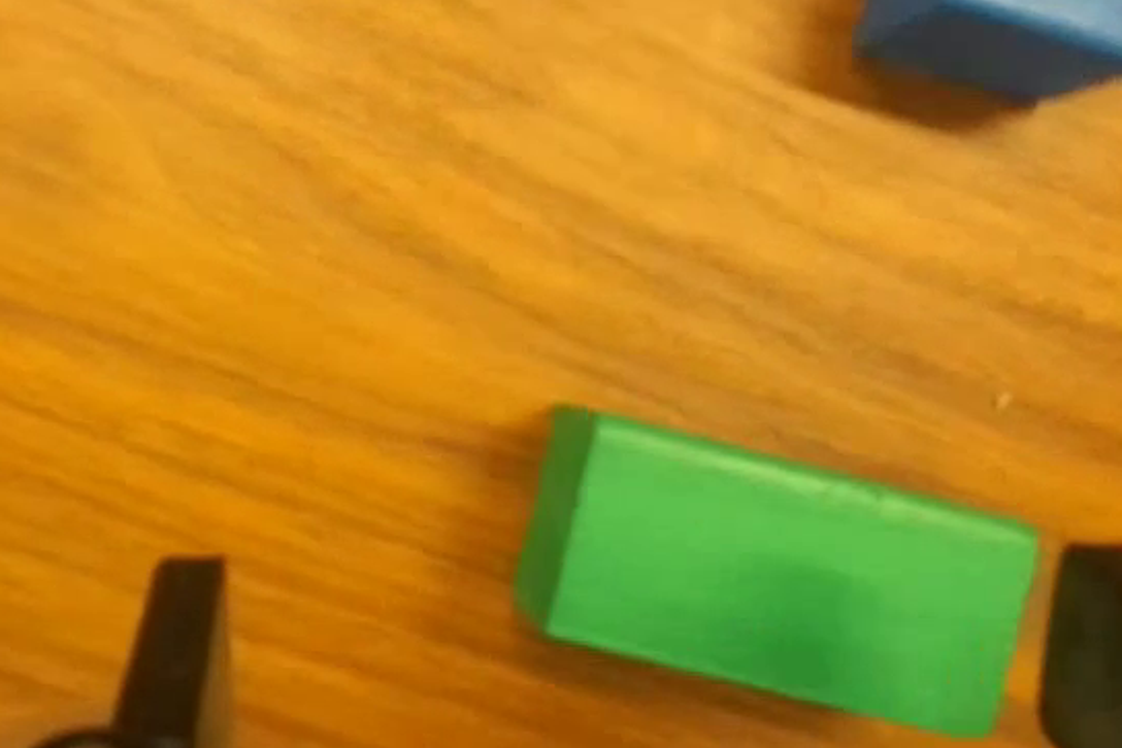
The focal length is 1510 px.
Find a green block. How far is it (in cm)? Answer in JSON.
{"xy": [743, 567], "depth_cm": 20.4}
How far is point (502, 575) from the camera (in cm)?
23.5
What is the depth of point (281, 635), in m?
0.233
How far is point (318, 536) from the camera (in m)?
0.233
